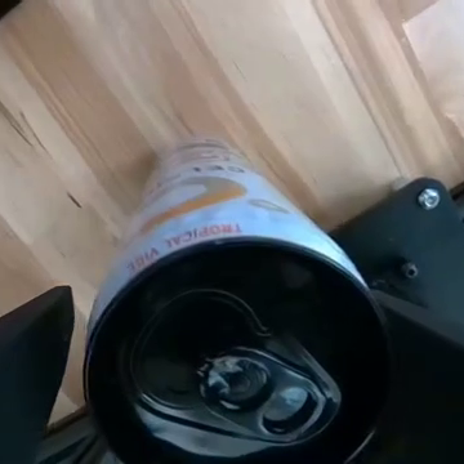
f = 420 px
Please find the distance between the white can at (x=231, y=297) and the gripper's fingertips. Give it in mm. Roughly 40 mm.
